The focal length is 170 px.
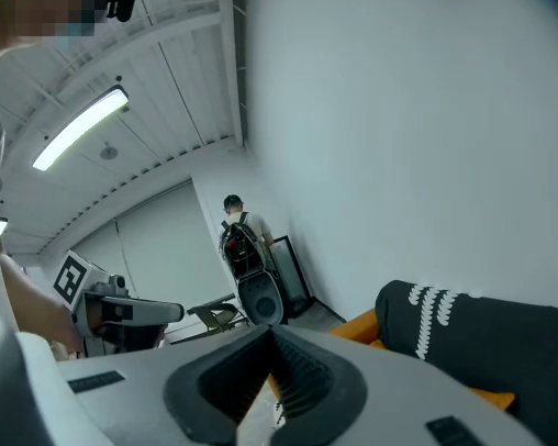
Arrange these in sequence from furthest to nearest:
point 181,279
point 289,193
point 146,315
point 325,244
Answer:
point 181,279 → point 289,193 → point 325,244 → point 146,315

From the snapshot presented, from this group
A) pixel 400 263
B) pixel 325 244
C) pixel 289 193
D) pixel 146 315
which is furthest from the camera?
pixel 289 193

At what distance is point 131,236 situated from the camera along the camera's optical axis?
84.35 inches

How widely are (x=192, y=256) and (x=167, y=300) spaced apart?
811mm

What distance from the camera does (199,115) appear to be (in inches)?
73.91

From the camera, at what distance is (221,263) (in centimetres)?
231.8

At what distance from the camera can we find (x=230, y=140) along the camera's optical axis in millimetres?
2555

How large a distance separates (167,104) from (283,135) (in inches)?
57.69

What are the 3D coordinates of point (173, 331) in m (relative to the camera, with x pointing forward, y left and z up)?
(1.890, 1.556, -1.566)

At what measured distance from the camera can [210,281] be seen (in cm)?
224.4

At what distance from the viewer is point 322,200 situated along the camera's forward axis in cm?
103.9

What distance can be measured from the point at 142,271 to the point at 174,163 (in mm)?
1799

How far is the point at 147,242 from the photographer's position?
7.145 ft

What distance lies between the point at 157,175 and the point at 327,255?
2729 millimetres

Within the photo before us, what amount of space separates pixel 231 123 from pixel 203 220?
4.996 feet

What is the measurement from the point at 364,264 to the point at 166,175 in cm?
284.5

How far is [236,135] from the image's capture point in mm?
2319

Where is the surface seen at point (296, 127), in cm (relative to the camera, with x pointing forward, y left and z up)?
(101.6, -11.2, 61.7)

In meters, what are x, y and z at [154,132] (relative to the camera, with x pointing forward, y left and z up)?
(1.707, 1.569, 1.195)

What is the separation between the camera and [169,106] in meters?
1.50

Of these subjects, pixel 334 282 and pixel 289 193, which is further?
pixel 289 193

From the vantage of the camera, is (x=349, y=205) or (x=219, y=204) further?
(x=219, y=204)

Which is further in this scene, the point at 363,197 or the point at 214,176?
the point at 214,176
